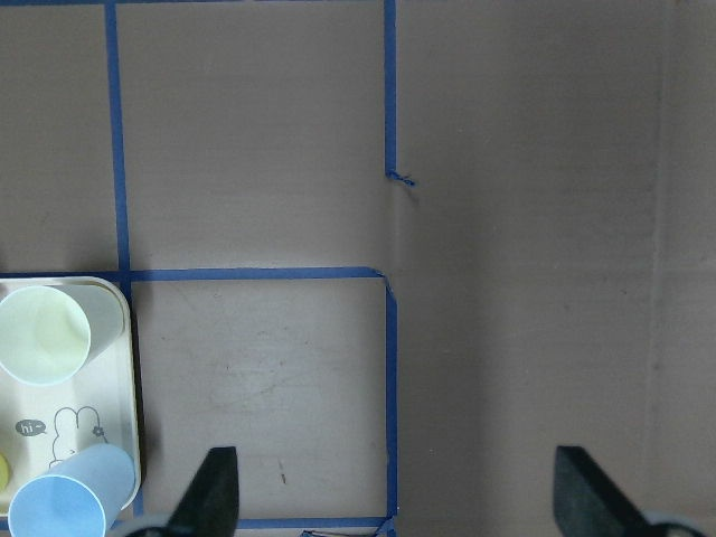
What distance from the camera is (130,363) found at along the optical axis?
46.8 cm

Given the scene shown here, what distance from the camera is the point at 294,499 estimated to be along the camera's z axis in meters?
0.489

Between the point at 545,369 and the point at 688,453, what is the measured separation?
0.529ft

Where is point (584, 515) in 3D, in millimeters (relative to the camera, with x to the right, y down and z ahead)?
(55, 60, 126)

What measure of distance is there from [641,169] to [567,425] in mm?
242

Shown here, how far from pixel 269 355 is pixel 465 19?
34.3 centimetres

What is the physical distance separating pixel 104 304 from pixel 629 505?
0.420m

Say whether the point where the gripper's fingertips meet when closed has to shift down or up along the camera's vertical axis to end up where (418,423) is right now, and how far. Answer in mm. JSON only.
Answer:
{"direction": "down", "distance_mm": 85}

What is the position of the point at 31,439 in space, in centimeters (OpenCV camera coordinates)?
(-30.8, 15.8, 48.5)

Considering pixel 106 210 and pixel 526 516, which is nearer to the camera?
pixel 106 210

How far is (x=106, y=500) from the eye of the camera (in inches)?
16.28

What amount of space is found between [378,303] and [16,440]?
364mm

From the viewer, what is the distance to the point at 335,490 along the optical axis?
0.489 m

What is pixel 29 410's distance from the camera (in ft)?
1.581

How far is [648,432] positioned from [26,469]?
586mm

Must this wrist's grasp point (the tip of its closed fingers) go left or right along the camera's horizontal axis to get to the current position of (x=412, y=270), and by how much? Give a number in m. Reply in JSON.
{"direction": "right", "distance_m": 0.034}

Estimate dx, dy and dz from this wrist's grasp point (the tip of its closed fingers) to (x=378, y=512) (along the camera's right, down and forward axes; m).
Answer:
(0.004, 0.172, 0.331)

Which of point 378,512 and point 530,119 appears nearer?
point 530,119

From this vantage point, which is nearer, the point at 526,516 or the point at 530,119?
the point at 530,119

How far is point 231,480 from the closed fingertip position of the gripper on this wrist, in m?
0.052

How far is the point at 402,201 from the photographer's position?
0.461m

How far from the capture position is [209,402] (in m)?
0.480

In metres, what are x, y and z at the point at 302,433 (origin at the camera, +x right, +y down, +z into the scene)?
(-0.054, 0.152, 0.483)

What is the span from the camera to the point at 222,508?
128 mm

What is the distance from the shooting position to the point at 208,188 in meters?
0.460
